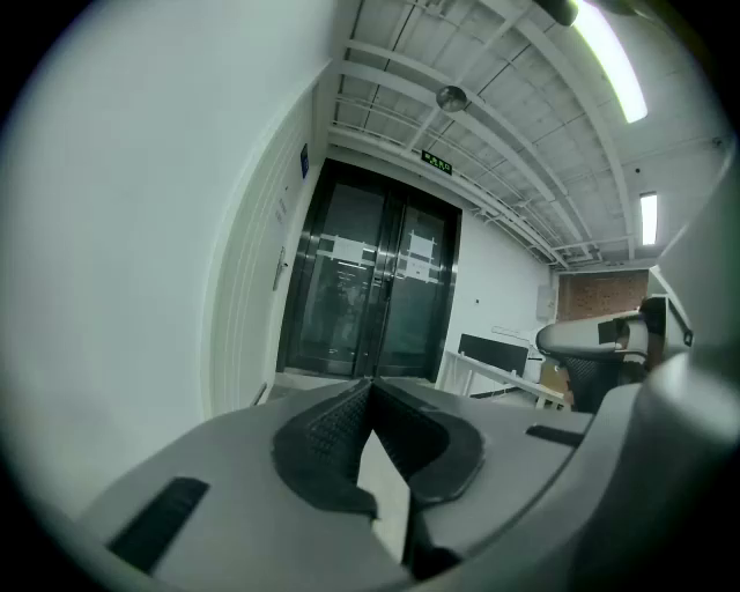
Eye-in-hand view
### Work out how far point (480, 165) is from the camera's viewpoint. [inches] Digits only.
55

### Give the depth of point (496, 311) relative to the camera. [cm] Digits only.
220

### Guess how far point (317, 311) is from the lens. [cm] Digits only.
172

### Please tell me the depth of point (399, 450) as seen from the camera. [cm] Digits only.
8

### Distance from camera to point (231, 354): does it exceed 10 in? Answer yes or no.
yes

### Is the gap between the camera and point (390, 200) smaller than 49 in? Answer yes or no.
no

